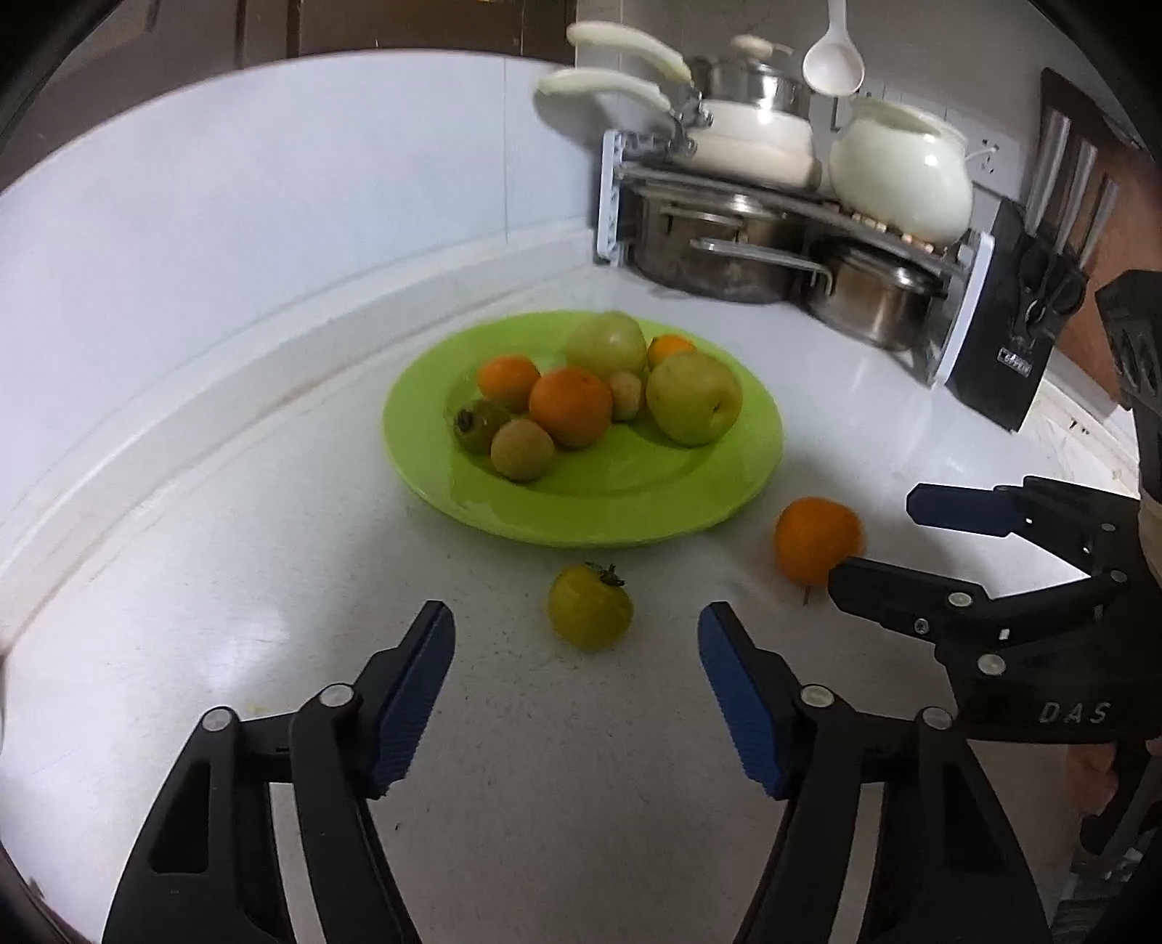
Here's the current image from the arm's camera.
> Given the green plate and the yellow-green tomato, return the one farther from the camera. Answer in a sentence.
The farther one is the green plate.
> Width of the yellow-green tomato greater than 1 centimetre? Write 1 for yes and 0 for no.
1
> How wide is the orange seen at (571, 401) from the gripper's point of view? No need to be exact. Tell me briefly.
Probably around 4 centimetres.
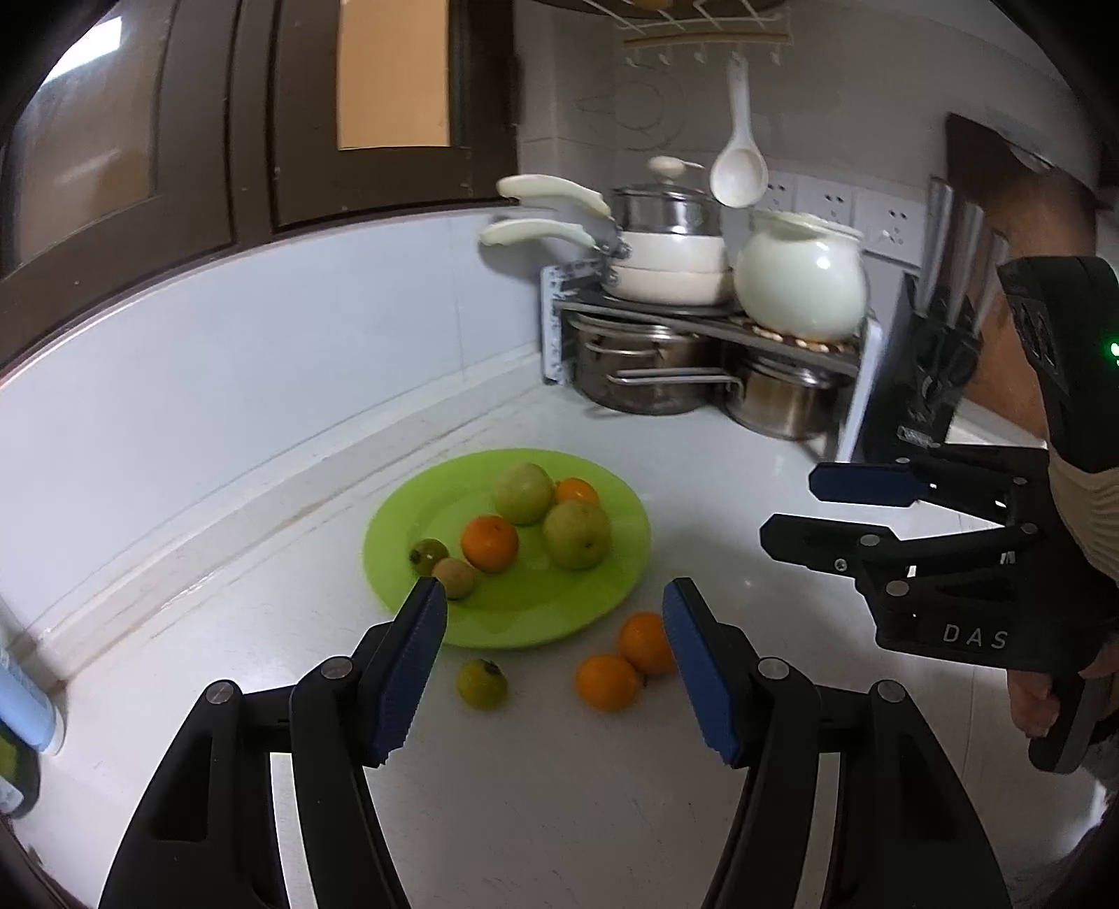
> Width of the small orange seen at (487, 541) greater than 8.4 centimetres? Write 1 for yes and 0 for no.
0
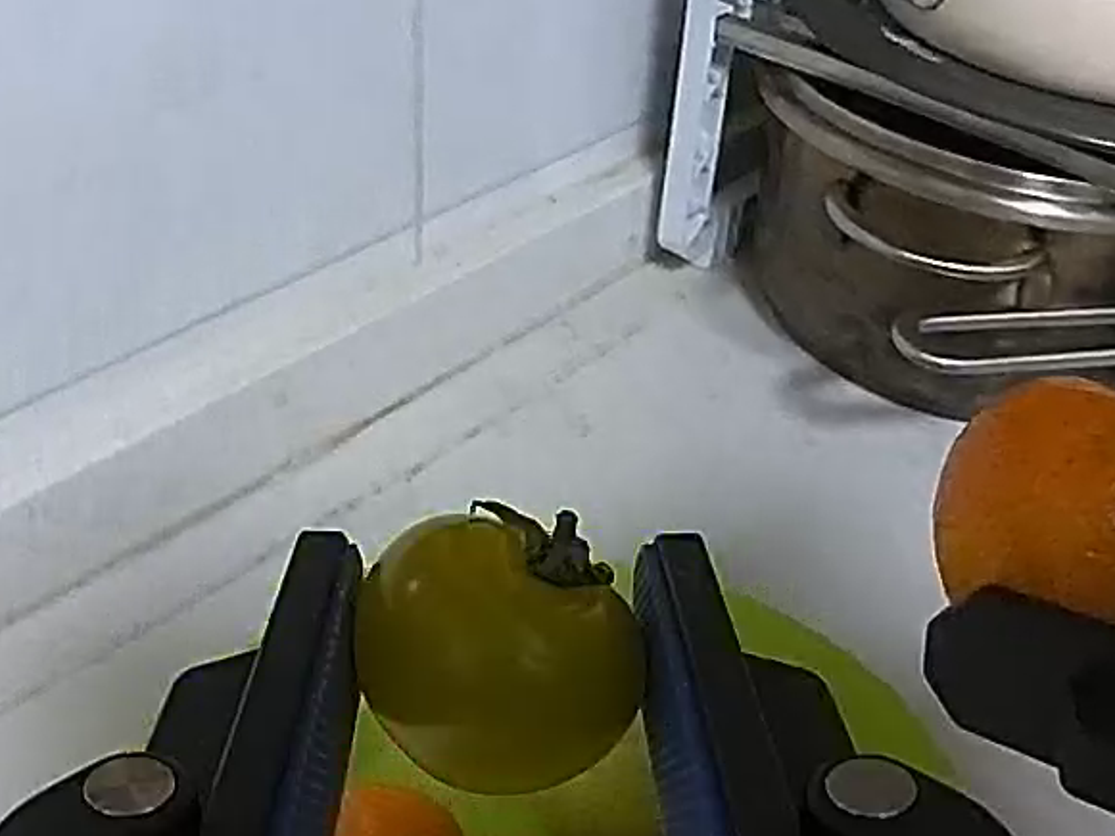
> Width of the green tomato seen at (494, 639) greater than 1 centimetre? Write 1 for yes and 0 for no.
1
